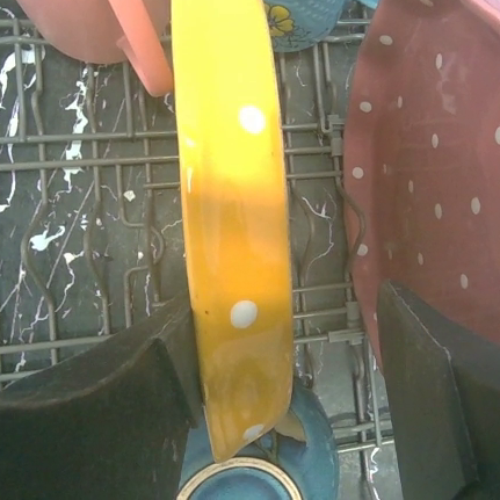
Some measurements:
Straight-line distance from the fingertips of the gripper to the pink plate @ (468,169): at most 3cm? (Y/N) N.
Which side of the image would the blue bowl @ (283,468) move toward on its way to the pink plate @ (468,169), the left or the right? Right.
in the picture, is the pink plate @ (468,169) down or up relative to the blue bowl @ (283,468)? Up.
